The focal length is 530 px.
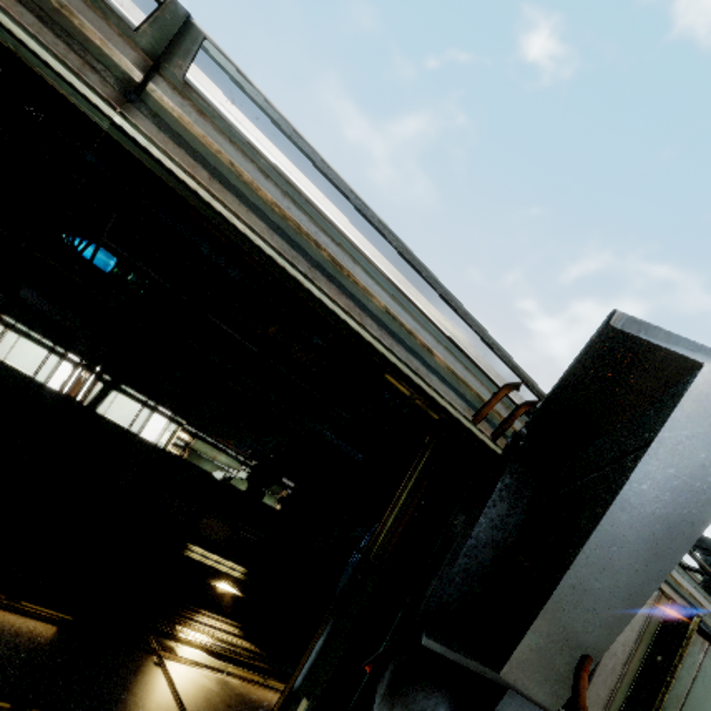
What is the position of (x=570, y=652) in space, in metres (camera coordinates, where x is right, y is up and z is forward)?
(0.42, -0.60, 1.08)

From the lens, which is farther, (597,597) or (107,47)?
(107,47)

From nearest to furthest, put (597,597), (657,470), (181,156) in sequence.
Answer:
(657,470) → (597,597) → (181,156)

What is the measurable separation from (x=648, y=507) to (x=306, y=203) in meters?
1.60

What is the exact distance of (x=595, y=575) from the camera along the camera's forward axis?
1.03 m

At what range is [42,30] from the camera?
1.28 metres

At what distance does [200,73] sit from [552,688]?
4.54 m

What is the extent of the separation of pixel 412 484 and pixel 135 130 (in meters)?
1.62

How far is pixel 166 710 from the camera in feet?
16.2

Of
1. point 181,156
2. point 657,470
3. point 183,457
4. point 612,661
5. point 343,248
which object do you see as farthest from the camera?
point 183,457

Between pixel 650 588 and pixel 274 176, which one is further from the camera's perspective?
pixel 274 176

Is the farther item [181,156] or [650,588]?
[181,156]

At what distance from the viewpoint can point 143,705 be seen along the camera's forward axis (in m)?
4.77

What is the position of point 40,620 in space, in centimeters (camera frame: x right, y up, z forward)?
(-334, -280, 508)

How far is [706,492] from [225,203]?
52.6 inches

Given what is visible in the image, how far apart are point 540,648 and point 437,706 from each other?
1.17 ft

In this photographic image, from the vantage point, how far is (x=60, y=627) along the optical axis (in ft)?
17.0

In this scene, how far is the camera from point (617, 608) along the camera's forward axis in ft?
3.38

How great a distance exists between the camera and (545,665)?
1109mm

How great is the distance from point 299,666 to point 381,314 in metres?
1.46

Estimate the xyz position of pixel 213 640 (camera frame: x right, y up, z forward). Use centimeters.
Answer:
(-213, -421, 738)

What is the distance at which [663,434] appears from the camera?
3.10ft

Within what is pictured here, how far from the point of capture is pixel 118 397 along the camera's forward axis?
897 centimetres
